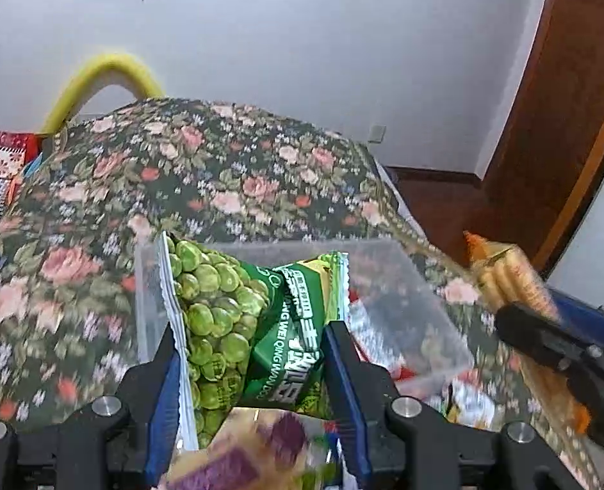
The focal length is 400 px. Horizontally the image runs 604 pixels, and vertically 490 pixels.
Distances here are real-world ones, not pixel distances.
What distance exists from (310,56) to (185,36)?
0.53m

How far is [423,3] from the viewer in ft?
4.96

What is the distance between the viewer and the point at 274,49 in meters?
1.46

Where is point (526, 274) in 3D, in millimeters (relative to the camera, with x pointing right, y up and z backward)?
(98, -13, -152)

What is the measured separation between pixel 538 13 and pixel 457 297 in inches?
84.93

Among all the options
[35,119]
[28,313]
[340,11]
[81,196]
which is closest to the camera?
[28,313]

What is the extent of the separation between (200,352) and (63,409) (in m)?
0.23

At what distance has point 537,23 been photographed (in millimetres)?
1686

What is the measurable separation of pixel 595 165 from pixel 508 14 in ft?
3.92

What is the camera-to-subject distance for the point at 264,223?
60.2 centimetres

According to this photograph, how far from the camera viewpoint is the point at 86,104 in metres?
1.29

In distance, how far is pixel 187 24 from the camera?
49.99 inches

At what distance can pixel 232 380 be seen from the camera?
0.10 meters

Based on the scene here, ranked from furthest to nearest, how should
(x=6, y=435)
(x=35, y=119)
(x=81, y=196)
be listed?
(x=35, y=119) > (x=81, y=196) > (x=6, y=435)

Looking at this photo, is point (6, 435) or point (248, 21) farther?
point (248, 21)

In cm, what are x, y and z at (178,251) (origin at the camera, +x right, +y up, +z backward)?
(-3.3, -0.2, -10.3)

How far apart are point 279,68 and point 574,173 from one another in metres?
1.51

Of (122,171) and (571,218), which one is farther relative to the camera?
(571,218)

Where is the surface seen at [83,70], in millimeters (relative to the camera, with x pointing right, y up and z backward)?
(-810, 661, -1214)

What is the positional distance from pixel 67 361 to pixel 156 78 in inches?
54.22

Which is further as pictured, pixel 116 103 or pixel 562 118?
pixel 562 118

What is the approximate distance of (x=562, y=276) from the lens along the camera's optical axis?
1205 mm

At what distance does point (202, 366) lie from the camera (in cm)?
9.6
